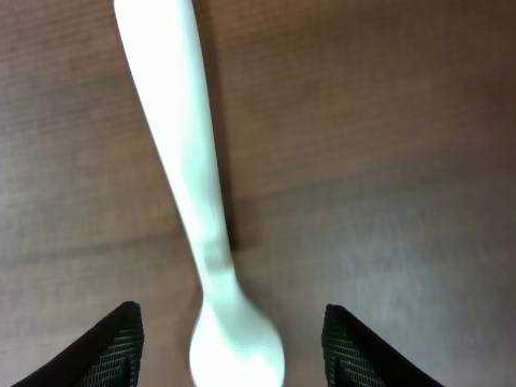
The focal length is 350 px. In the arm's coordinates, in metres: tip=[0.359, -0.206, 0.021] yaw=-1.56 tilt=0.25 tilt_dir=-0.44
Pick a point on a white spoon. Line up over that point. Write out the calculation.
White spoon: at (237, 348)
Spot straight below the gripper: (224, 279)
Gap right in the picture ≈ 0.005 m
Gap up in the picture ≈ -0.026 m
Picture right, in the arm's axes = (cos(yaw), sin(yaw)) = (cos(-1.56), sin(-1.56)) = (0.011, -1.000)
Picture up, in the arm's axes = (-sin(yaw), cos(yaw)) = (1.000, 0.011)
Move = gap right · picture right + gap up · picture up = 0.005 · (0.011, -1.000) + (-0.026) · (1.000, 0.011) = (-0.026, -0.005) m
Target = tip + move = (0.359, -0.206) + (-0.026, -0.005) = (0.333, -0.211) m
Distance to move = √((-0.026)² + (-0.005)²) = 0.026 m
Already lined up (within 0.02 m)? 0.026 ≥ 0.02, so no
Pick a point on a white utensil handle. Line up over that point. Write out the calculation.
White utensil handle: at (157, 27)
Spot straight below the gripper: (224, 279)
Gap right in the picture ≈ -0.019 m
Gap up in the picture ≈ 0.079 m
Picture right, in the arm's axes = (cos(yaw), sin(yaw)) = (cos(-1.56), sin(-1.56)) = (0.011, -1.000)
Picture up, in the arm's axes = (-sin(yaw), cos(yaw)) = (1.000, 0.011)
Move = gap right · picture right + gap up · picture up = -0.019 · (0.011, -1.000) + 0.079 · (1.000, 0.011) = (0.079, 0.020) m
Target = tip + move = (0.359, -0.206) + (0.079, 0.020) = (0.438, -0.186) m
Distance to move = √(0.079² + 0.020²) = 0.081 m
Already lined up (within 0.02 m)? 0.081 ≥ 0.02, so no
